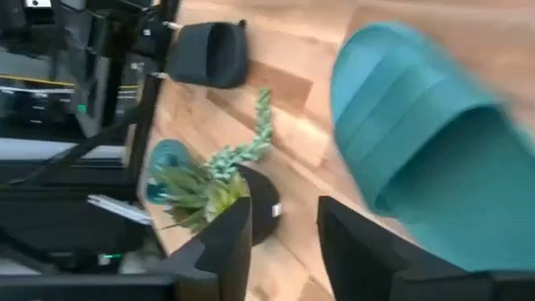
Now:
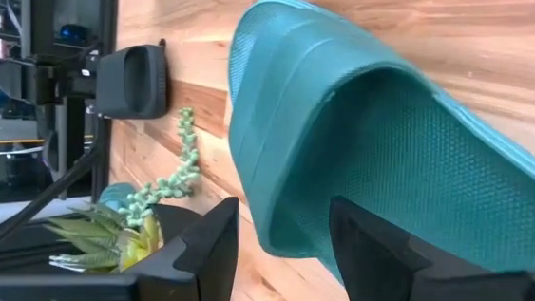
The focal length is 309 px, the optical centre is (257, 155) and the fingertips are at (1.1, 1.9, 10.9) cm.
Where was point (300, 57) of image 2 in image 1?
[425, 86]
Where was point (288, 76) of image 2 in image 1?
[413, 98]
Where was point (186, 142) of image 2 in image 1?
[263, 117]
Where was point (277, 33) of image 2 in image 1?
[401, 60]
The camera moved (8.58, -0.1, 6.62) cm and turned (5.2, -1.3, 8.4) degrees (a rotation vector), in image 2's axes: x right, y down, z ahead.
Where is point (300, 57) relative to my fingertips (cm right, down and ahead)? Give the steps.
Match in image 1: (425, 86)
Lens distortion: small
Corrected for the turn = (425, 86) rotated by (-5.2, 1.3, -8.4) degrees = (421, 90)
Disparity in x = 421 - 300 = 121 px
Pixels from centre = 421 - 257 = 164 px
Depth = (focal length × move right - pixels from centre × move ahead) / disparity = (309 × 8.58 - 164 × 6.62) / 121 = (2651.22 - 1085.68) / 121 = 1565.54 / 121 = 12.9 cm
Right of the camera = (x - centre x) × depth / focal length = (300 - 257) × 12.9 / 309 = 1.8 cm
Down from the camera = (y - centre y) × depth / focal length = (57 - 155) × 12.9 / 309 = -4.1 cm
Offset = (right, down, depth) - fingertips = (1.8, -4.1, 12.9) - (1.1, 1.9, 10.9) = (0.7, -6.0, 2.0) cm
Between the fingers? no
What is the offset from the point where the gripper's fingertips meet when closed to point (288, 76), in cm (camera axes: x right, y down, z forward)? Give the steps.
Match in image 1: (413, 98)
Lens distortion: small
Corrected for the turn = (413, 98) rotated by (-5.2, 1.3, -8.4) degrees = (411, 104)
Disparity in x = 411 - 288 = 123 px
Pixels from centre = 411 - 257 = 154 px
Depth = (focal length × move right - pixels from centre × move ahead) / disparity = (309 × 8.58 - 154 × 6.62) / 123 = (2651.22 - 1019.48) / 123 = 1631.74 / 123 = 13.3 cm
Right of the camera = (x - centre x) × depth / focal length = (288 - 257) × 13.3 / 309 = 1.3 cm
Down from the camera = (y - centre y) × depth / focal length = (76 - 155) × 13.3 / 309 = -3.4 cm
Offset = (right, down, depth) - fingertips = (1.3, -3.4, 13.3) - (1.1, 1.9, 10.9) = (0.2, -5.3, 2.4) cm
Between the fingers? no
